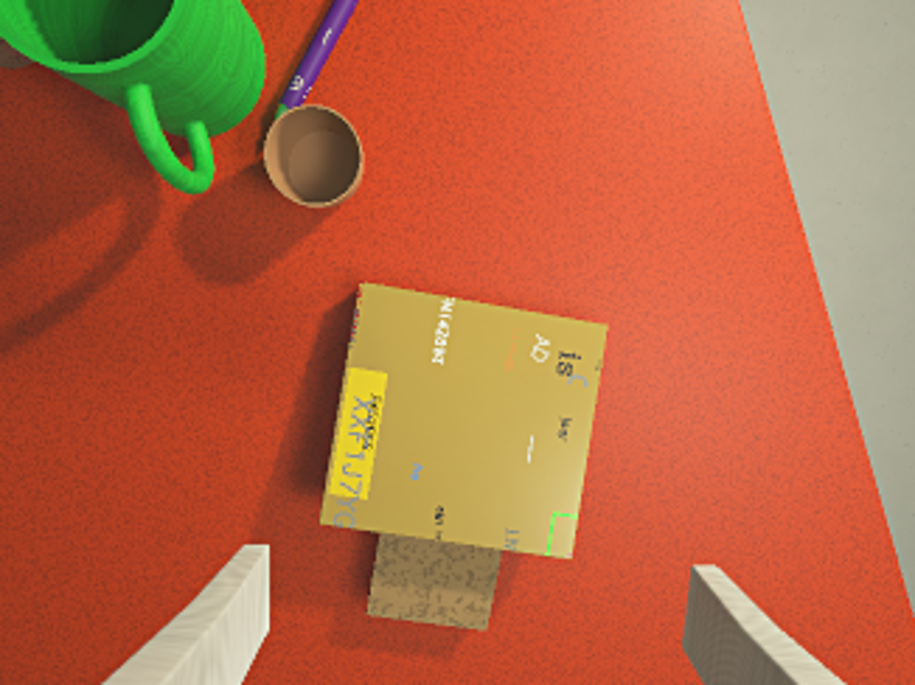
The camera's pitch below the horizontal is 82°.
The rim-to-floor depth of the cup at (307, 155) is 36 millimeters.
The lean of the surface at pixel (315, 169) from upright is 90°.
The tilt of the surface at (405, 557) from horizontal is 0°.
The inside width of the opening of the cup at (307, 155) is 45 millimeters.
